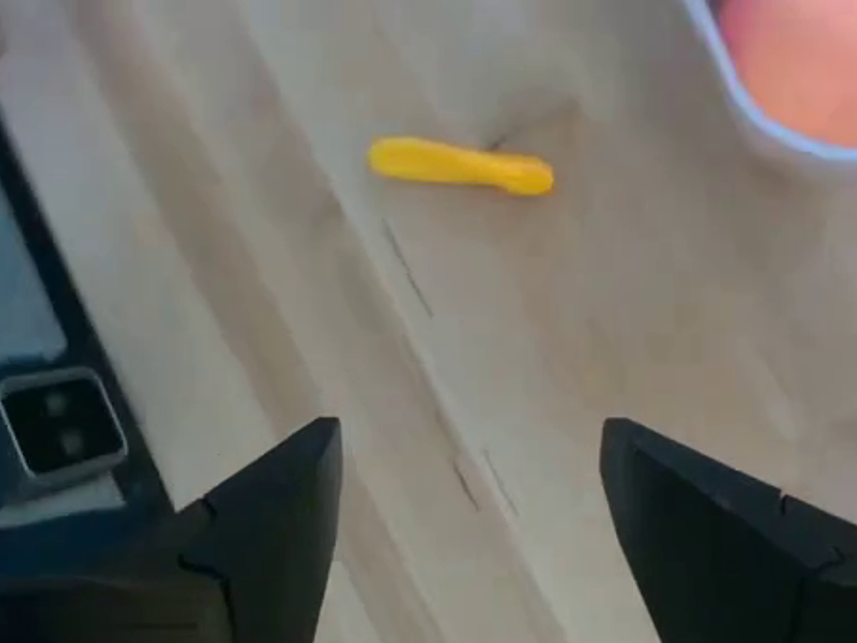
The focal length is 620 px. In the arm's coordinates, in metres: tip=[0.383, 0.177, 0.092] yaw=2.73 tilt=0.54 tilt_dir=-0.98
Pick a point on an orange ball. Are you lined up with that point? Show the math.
Orange ball: pixel (846, 63)
Spot straight below the gripper: (600, 378)
Offset right in the image ~ 0.057 m
Offset up in the image ~ 0.073 m
Image right, in the arm's axes = (cos(yaw), sin(yaw)) = (cos(2.73), sin(2.73)) = (-0.916, 0.400)
Image up, in the arm's axes = (-sin(yaw), cos(yaw)) = (-0.400, -0.916)
Move = offset right * image right + offset up * image up = 0.057 * (-0.916, 0.400) + 0.073 * (-0.400, -0.916) = (-0.081, -0.044) m
New position = tip + move = (0.383, 0.177) + (-0.081, -0.044) = (0.302, 0.133) m
Length of the move = sqrt((-0.081)**2 + (-0.044)**2) = 0.092 m
Lined up (within 0.02 m)? 0.092 >= 0.02, so no
